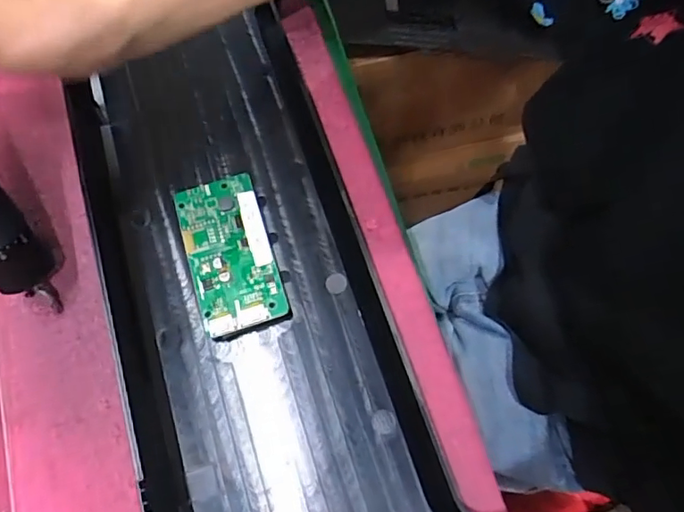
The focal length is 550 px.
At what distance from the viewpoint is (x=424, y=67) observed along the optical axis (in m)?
0.70

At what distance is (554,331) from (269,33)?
31.4cm

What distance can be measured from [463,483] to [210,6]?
282 mm

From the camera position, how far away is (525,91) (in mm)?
831

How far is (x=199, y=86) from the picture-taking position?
14.88 inches

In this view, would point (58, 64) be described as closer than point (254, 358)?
Yes

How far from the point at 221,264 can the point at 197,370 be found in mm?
61

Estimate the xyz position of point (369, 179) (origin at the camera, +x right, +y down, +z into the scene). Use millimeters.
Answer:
(17, -49, 350)

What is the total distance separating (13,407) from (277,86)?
251 mm

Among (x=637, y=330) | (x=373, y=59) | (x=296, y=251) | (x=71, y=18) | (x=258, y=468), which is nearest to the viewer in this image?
(x=71, y=18)

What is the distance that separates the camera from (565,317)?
427mm

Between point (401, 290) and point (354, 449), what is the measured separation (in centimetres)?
9.2

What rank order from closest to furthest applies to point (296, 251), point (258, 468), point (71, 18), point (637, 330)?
point (71, 18)
point (258, 468)
point (296, 251)
point (637, 330)

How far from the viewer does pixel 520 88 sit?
0.82 m

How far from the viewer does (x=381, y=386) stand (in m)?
0.30

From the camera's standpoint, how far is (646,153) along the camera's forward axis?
358mm

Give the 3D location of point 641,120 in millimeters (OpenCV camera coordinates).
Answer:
(193, -87, 354)

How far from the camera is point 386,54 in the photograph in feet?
2.25

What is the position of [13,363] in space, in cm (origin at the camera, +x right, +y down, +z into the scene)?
(-18.6, 6.1, 31.2)

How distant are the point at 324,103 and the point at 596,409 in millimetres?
292

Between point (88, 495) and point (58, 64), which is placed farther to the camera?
point (88, 495)

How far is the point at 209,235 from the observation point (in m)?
0.33

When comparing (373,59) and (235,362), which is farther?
(373,59)
